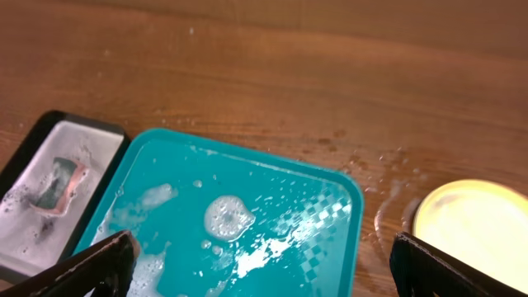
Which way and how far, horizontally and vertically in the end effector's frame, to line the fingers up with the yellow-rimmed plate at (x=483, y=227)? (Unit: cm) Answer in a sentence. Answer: It's 31.6 cm to the right and 19.0 cm down in the gripper's frame.
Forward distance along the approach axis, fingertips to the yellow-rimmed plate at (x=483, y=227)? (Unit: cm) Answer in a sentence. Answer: I'd say 22.8 cm.
